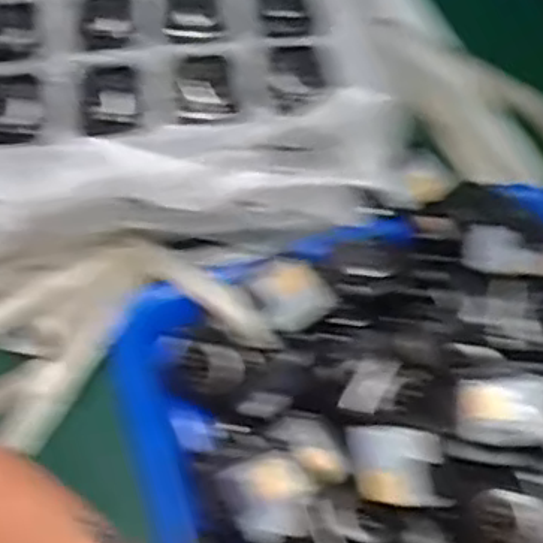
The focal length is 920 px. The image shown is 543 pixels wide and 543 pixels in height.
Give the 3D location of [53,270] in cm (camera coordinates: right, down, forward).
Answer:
(-11.9, -0.1, 51.0)

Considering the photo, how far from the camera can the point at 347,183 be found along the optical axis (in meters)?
0.463

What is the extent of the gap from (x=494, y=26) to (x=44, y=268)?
0.765m

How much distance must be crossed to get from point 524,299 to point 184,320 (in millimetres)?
165

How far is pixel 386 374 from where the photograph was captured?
40.7 centimetres

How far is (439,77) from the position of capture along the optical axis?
0.561m

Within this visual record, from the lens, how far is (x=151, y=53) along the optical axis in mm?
490

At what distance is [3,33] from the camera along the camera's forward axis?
1.616ft

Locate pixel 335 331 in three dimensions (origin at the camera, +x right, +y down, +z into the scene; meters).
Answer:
(0.031, 0.029, 0.438)

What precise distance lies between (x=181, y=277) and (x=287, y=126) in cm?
9.4

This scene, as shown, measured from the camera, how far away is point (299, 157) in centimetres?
46.5

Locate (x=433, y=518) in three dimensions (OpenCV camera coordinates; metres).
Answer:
(0.065, 0.099, 0.366)

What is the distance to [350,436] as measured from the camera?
39.8cm

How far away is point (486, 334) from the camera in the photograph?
0.409m

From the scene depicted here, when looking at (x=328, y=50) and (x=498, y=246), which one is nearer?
(x=498, y=246)

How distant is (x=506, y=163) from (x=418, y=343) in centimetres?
21.0

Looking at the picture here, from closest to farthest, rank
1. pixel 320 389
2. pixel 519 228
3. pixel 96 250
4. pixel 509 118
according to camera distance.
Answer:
pixel 320 389 < pixel 519 228 < pixel 96 250 < pixel 509 118

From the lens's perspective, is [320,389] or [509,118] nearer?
[320,389]

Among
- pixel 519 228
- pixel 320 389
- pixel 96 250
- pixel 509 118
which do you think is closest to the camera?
pixel 320 389

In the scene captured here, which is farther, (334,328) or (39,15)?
(39,15)

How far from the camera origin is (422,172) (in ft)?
1.653

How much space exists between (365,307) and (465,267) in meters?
0.052

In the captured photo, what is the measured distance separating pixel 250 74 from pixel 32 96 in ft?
0.370
